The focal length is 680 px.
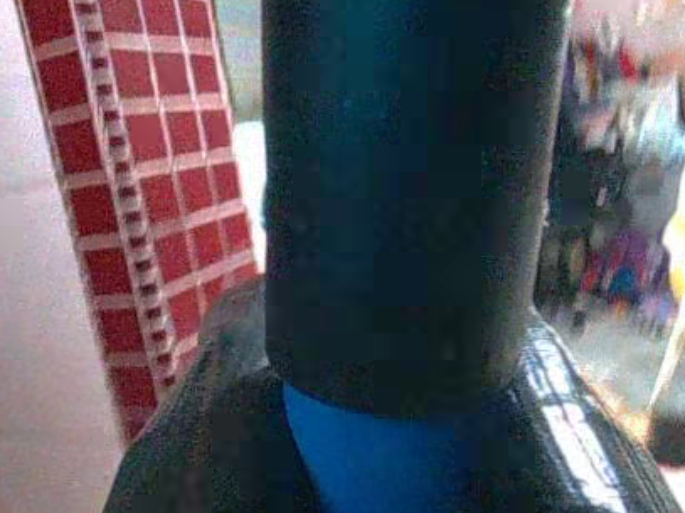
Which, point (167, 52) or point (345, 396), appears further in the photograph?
point (167, 52)

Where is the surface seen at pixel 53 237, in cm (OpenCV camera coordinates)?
(-27.7, -1.8, 64.5)

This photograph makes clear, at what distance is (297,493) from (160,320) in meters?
0.514

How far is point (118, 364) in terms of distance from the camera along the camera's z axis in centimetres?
57.3

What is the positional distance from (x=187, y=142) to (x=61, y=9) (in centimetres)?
14.0

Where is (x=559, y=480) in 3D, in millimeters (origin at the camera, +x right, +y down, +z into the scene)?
(19, 19, 59)

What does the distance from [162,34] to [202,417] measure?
21.85 inches

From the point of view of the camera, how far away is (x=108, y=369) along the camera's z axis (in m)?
0.586

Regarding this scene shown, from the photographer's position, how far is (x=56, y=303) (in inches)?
26.29

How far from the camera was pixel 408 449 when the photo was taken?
6.0 cm

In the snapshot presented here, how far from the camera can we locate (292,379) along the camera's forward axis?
0.062 metres

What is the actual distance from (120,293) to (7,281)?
22.6cm

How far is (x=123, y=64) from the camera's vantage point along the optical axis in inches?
20.81

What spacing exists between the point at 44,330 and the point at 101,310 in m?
0.160

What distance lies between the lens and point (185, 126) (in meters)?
0.580

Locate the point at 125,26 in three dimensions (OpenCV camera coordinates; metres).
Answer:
(-0.170, -0.180, 0.530)

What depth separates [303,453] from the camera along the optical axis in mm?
62

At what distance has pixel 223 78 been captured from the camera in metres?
0.622
